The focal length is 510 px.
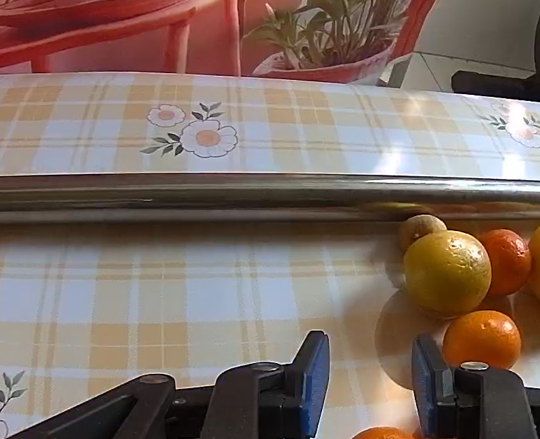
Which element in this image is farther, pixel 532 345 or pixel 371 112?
pixel 371 112

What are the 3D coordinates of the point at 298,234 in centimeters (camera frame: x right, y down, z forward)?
(1.6, 0.9, 28.9)

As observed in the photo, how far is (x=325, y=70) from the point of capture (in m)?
0.864

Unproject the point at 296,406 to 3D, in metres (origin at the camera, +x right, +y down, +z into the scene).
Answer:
(0.004, 0.038, 0.098)

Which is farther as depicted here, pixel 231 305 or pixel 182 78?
pixel 182 78

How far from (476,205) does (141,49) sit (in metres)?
0.448

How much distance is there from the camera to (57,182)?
25.9 cm

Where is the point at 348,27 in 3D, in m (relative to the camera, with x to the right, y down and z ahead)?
(0.125, -0.331, 0.823)

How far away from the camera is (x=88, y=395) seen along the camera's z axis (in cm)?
21.3

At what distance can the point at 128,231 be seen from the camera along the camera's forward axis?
277 mm

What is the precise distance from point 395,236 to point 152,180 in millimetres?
145

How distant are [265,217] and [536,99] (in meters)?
1.268

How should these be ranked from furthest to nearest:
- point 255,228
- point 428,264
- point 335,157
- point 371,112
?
point 371,112, point 335,157, point 255,228, point 428,264

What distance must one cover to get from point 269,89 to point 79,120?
0.149 meters

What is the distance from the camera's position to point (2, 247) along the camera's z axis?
25.8cm

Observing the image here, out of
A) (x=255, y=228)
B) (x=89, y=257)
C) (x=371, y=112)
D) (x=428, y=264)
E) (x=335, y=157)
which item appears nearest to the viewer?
(x=428, y=264)

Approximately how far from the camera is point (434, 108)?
402 millimetres

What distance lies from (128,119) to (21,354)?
0.597 ft

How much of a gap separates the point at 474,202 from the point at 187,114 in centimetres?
20.4

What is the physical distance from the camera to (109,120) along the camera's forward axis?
1.116 ft

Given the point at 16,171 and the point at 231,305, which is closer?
the point at 231,305

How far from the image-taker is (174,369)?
0.227 meters

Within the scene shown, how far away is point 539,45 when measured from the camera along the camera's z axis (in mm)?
1232
